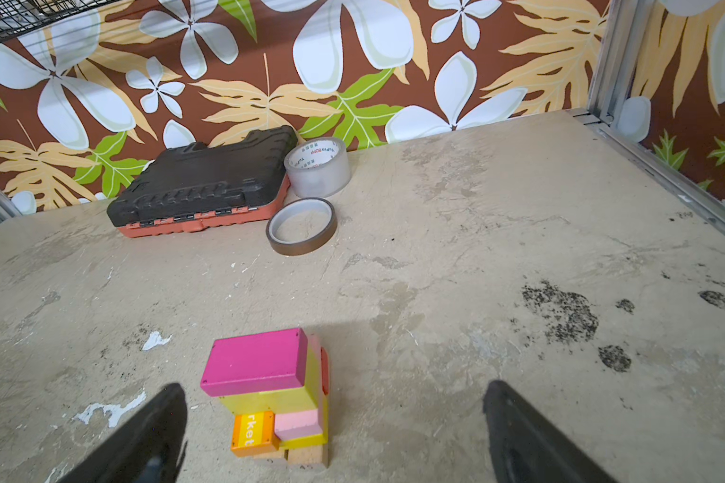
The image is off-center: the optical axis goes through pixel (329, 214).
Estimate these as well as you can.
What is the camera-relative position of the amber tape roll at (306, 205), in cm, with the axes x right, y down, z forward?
(-3.6, -1.7, 44.4)
